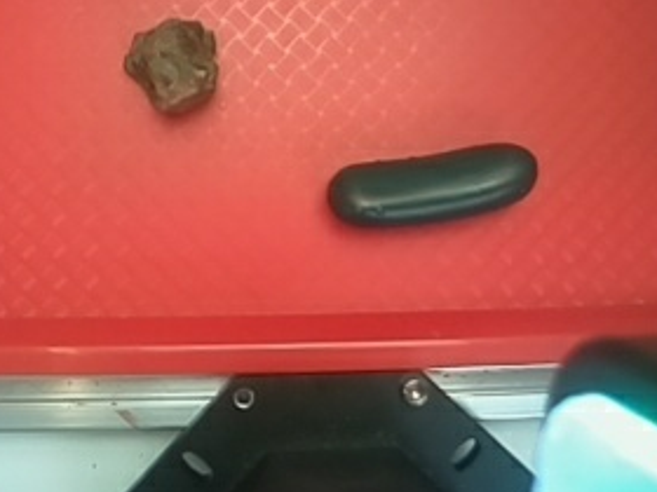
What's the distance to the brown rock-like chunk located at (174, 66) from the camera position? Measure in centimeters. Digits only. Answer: 25.8
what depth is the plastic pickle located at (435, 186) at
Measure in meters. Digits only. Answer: 0.274
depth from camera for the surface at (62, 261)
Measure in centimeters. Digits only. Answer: 28.1
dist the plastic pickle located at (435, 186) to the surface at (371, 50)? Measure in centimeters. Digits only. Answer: 5.8
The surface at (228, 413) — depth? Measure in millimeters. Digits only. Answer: 272
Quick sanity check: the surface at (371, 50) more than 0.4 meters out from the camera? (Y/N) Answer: N.
